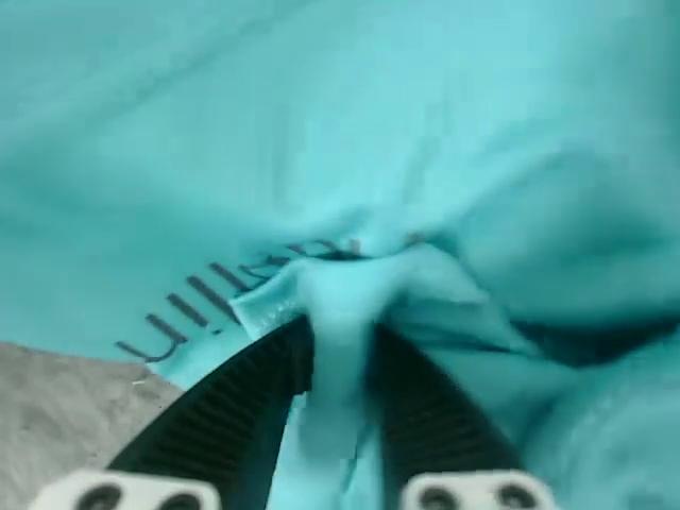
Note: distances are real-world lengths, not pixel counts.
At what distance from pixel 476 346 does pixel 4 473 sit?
0.473 ft

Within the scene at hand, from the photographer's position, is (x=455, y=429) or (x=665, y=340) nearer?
(x=455, y=429)

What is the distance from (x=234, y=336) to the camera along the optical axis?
12.5cm

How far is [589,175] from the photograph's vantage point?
0.10m

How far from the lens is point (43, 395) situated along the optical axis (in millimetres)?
131

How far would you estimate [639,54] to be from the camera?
0.316 feet

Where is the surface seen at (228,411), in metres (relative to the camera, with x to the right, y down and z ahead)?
(-0.023, 0.030, 0.093)

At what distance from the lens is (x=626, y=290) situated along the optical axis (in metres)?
0.11

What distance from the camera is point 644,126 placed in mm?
101

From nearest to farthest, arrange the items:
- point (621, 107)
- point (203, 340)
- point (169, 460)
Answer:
1. point (169, 460)
2. point (621, 107)
3. point (203, 340)

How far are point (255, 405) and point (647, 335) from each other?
9.4cm

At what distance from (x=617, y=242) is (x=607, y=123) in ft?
0.09

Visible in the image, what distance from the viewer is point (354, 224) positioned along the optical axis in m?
0.11

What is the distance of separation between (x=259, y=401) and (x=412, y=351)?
0.04 meters

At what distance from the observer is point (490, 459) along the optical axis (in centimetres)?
8.1

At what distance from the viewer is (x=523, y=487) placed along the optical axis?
0.242 ft

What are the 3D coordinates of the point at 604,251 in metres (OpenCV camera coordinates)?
(0.058, -0.001, 0.110)

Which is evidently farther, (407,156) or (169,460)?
(407,156)

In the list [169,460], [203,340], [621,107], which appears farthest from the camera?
[203,340]

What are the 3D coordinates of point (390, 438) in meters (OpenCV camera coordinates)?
(0.007, 0.033, 0.087)

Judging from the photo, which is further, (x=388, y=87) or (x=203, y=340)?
(x=203, y=340)

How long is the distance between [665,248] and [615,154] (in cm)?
2.6

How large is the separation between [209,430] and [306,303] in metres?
0.04
